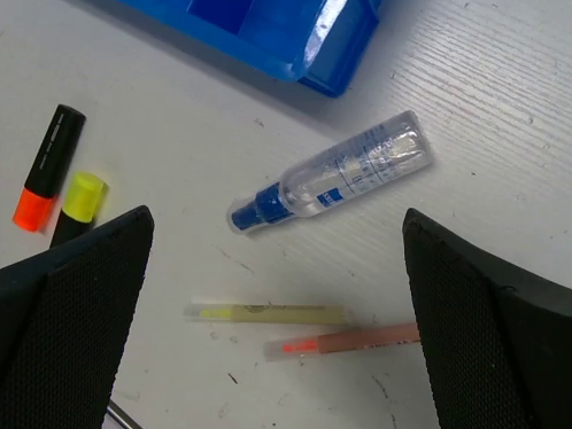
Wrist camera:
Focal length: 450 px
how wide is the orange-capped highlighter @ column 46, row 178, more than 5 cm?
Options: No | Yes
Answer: No
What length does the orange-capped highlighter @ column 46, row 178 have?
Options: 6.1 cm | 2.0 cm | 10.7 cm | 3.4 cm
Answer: 10.7 cm
